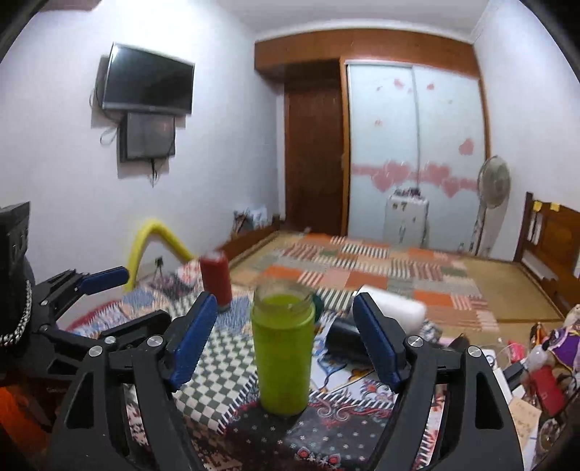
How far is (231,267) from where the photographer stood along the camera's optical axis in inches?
42.52

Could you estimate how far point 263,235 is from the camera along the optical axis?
4.794ft

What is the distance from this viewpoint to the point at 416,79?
1.46 meters

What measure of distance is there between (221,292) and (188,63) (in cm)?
164.8

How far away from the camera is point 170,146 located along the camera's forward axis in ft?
4.05

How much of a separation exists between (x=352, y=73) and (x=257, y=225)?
1.85 m

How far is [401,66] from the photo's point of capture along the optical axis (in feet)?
4.79

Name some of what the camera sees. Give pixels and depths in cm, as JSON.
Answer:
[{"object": "red cup", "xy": [216, 277], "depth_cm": 42.6}, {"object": "yellow tube", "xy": [154, 226], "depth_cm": 126.4}, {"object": "lime-green cup", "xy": [284, 357], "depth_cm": 18.8}]

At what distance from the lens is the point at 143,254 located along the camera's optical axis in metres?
1.22

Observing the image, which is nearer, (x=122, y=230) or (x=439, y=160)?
(x=122, y=230)

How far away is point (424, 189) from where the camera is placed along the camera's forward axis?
179.3 cm

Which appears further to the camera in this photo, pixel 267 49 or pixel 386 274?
pixel 267 49

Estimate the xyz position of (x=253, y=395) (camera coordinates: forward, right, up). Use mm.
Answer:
(254, -42, -214)

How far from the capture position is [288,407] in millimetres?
212

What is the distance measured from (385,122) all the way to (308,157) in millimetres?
1178

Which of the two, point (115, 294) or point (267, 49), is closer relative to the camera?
point (115, 294)

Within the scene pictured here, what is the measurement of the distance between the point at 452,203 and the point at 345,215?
1.13 meters

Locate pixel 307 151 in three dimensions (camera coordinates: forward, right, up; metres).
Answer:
(2.726, 0.314, 1.137)
